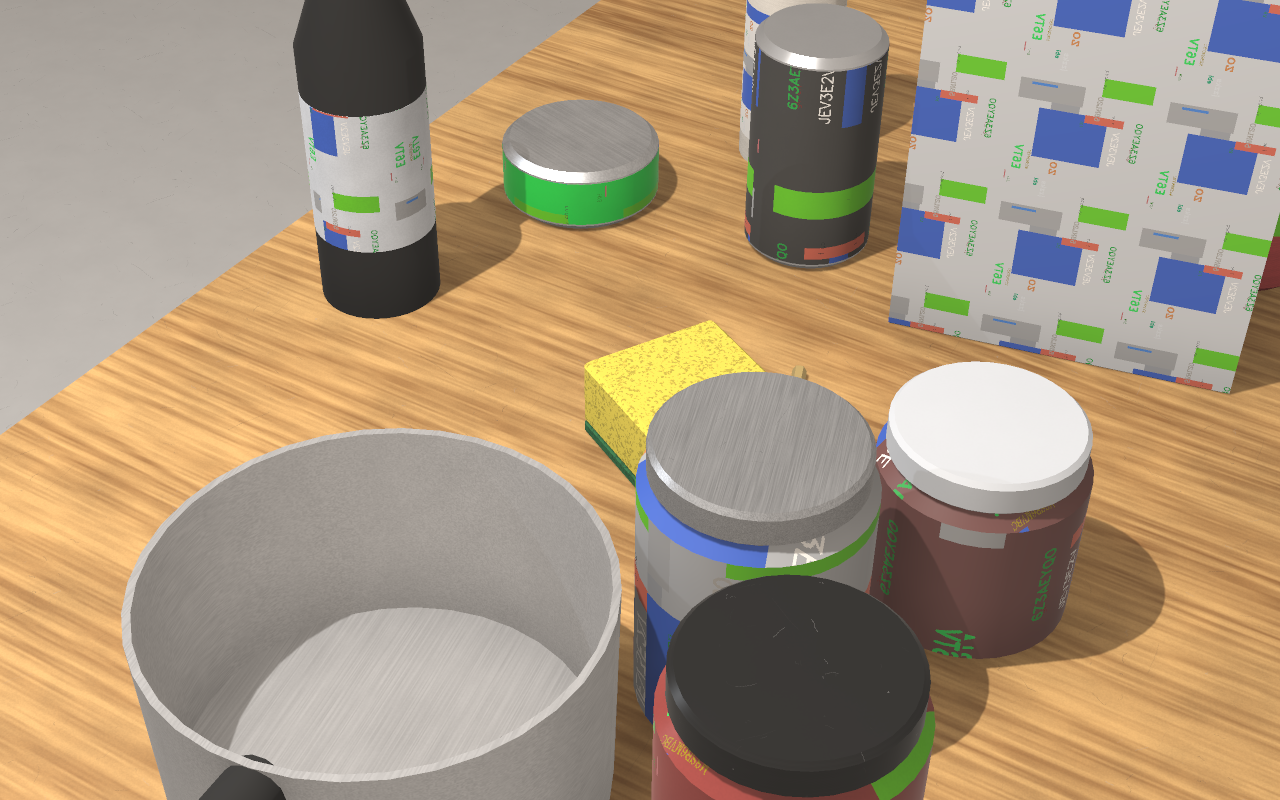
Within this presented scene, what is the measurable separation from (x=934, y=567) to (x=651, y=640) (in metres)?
0.116

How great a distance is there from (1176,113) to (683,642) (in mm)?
391

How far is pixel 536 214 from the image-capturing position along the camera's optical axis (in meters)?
0.961

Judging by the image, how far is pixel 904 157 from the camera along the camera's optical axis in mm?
1024

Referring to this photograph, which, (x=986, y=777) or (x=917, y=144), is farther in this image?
(x=917, y=144)

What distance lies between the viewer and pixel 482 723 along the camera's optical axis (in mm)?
688

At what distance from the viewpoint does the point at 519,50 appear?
2.605 metres

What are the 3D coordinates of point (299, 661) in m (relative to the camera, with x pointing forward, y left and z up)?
(0.712, 0.135, -0.104)

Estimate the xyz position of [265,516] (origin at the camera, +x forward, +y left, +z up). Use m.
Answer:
(0.683, 0.142, -0.044)

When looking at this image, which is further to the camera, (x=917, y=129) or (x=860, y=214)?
(x=860, y=214)

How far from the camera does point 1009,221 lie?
33.12 inches

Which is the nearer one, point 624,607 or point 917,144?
point 624,607

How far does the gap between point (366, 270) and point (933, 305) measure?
0.279m

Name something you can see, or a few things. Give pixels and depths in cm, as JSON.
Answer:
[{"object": "can", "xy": [814, 133], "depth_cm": 88.1}]

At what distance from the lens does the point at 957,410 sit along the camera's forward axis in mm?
697

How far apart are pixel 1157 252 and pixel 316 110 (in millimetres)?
393

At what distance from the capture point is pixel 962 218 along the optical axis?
849mm

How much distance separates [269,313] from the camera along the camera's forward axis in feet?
2.954
